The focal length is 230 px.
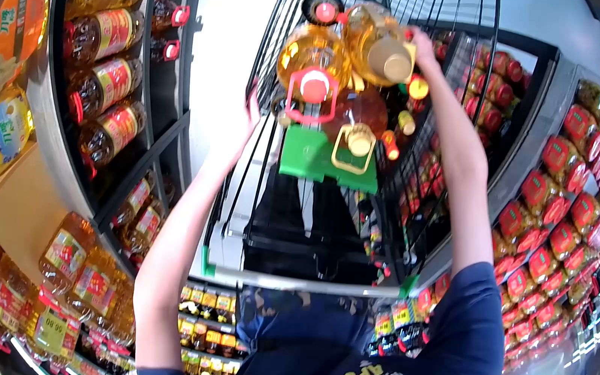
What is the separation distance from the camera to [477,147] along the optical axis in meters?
0.26

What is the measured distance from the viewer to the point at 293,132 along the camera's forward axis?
0.60m

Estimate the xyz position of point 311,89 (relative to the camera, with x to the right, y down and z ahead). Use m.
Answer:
(0.019, -0.160, 0.355)

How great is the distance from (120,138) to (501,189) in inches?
41.26

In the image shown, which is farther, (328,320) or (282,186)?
(282,186)

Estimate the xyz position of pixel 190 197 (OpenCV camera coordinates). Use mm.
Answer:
(-150, 14, 294)

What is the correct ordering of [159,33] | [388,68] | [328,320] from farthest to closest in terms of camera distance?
[159,33] → [328,320] → [388,68]

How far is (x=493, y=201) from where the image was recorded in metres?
0.38

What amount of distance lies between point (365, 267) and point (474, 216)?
0.51 metres

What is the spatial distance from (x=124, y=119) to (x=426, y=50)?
868mm

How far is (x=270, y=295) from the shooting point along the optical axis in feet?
1.56

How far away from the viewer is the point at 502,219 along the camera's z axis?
34.8 cm

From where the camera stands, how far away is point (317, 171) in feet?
1.85

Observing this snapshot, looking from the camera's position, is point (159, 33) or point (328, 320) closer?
point (328, 320)

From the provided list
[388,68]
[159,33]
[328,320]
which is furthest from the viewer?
[159,33]

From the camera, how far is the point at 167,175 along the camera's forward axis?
47.18 inches

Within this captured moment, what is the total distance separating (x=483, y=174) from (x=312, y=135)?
17.06 inches

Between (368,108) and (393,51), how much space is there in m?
0.17

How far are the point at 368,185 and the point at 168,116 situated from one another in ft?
3.18

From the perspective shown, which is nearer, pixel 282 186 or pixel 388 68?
pixel 388 68

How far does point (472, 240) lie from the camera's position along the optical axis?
8.40 inches

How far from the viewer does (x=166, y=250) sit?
0.25 meters

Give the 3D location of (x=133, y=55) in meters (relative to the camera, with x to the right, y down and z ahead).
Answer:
(-0.574, -0.454, 0.547)
